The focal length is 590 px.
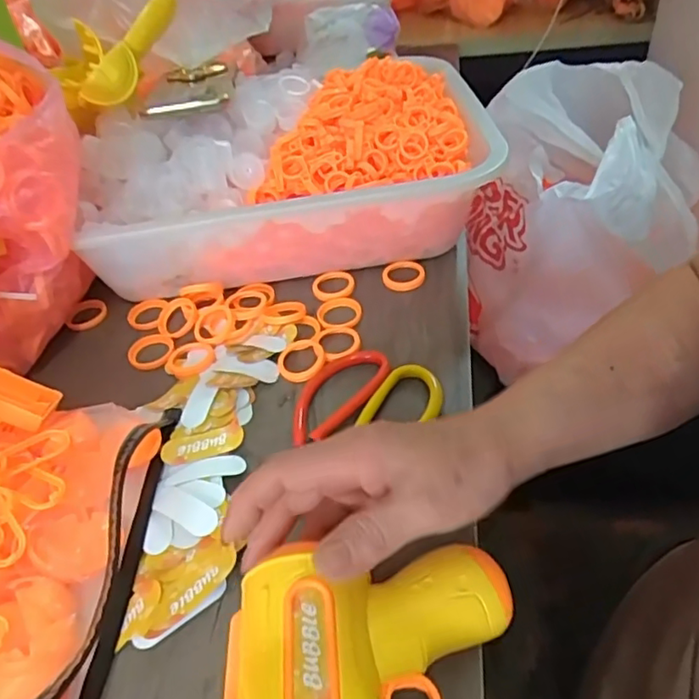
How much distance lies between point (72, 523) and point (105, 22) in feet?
1.496

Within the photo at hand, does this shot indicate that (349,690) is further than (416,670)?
No

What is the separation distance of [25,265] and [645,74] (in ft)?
1.895

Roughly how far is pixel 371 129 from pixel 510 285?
245 mm

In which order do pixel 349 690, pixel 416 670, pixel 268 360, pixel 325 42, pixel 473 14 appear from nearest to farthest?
pixel 349 690
pixel 416 670
pixel 268 360
pixel 325 42
pixel 473 14

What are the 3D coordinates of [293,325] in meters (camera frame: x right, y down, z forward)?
(-0.042, -0.018, 0.443)

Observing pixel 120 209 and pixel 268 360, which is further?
pixel 120 209

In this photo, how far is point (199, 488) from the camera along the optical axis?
348mm

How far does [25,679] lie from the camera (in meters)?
0.256

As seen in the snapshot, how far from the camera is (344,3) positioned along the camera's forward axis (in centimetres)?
81.8

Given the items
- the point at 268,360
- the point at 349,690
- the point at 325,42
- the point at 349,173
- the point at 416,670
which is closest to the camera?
the point at 349,690

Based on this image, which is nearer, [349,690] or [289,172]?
[349,690]

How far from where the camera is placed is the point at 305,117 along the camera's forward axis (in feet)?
1.682

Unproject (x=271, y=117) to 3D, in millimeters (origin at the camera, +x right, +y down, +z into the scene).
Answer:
(-70, -210, 530)

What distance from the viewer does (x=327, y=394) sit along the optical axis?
402 millimetres

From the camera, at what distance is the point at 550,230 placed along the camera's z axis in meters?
0.562

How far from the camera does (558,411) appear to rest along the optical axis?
0.914 ft

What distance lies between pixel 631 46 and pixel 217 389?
84.1 cm

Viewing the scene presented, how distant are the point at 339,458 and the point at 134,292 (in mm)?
316

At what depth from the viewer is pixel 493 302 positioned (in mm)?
679

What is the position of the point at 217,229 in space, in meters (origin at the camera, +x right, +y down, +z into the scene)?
(-0.098, -0.089, 0.435)

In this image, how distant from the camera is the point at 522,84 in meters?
0.586

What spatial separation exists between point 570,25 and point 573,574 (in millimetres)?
804
